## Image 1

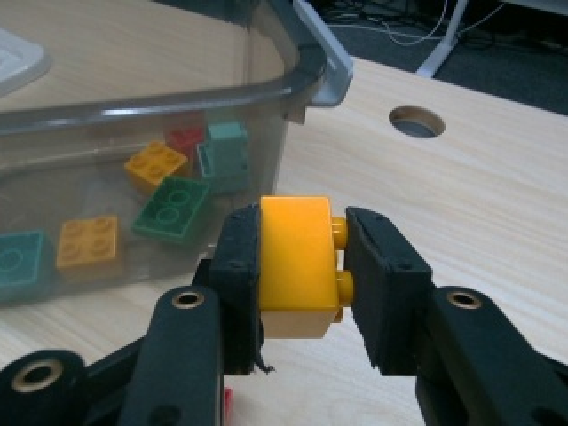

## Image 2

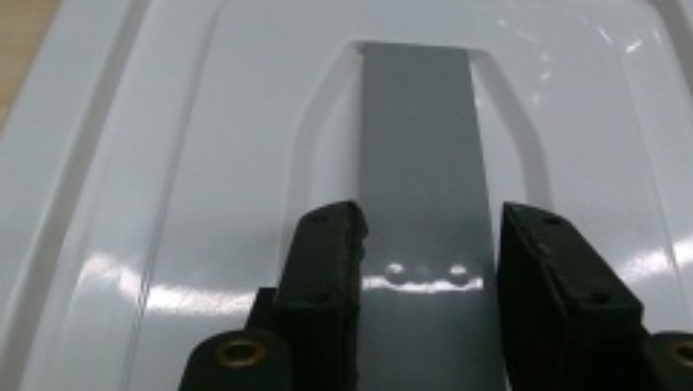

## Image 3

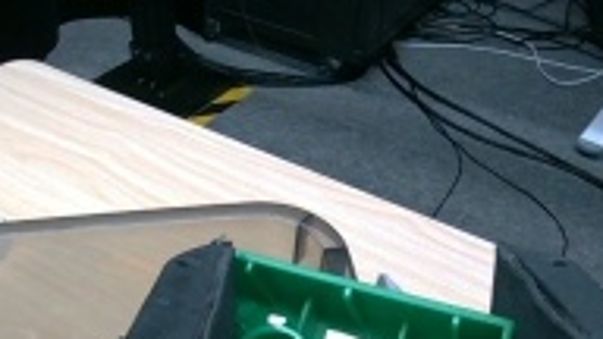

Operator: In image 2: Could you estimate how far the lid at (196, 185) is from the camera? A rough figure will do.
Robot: 132 mm
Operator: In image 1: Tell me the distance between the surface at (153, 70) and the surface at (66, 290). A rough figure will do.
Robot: 220 mm
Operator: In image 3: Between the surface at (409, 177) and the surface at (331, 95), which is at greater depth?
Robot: the surface at (331, 95)
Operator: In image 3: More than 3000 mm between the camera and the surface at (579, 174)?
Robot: no
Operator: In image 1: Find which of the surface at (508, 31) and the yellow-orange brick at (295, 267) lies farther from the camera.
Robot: the surface at (508, 31)
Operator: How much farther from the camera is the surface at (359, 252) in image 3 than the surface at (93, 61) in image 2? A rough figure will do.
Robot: 317 mm
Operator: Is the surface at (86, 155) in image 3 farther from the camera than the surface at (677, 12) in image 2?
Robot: yes
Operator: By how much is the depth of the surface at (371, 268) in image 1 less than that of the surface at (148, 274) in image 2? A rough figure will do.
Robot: 38 mm
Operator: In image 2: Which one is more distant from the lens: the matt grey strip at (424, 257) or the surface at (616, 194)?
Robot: the surface at (616, 194)
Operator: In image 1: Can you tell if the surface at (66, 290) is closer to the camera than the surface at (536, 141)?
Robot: yes
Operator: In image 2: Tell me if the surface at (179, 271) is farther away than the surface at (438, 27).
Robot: no
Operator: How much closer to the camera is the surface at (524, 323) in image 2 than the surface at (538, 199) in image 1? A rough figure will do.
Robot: 210 mm
